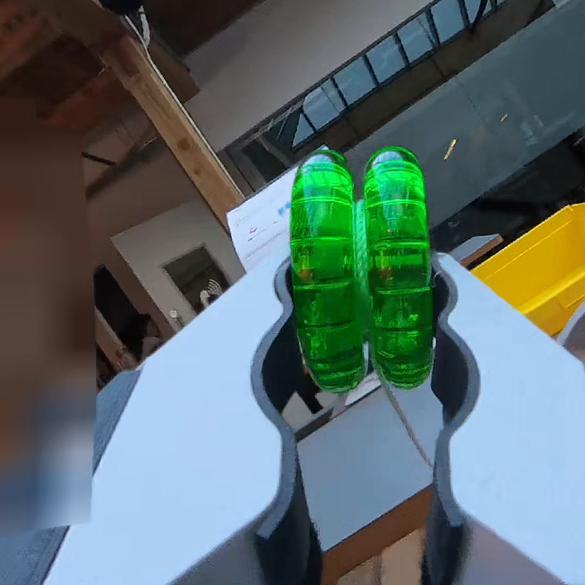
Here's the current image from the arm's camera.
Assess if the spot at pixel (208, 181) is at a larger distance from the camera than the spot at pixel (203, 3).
no
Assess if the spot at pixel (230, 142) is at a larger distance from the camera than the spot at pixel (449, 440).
yes
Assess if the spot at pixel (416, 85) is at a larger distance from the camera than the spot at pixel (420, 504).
yes
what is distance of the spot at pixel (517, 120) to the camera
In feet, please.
15.1
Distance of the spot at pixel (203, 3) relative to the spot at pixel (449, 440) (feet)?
17.5
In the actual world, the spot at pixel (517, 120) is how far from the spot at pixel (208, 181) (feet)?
8.5
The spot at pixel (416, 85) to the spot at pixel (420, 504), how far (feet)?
15.6
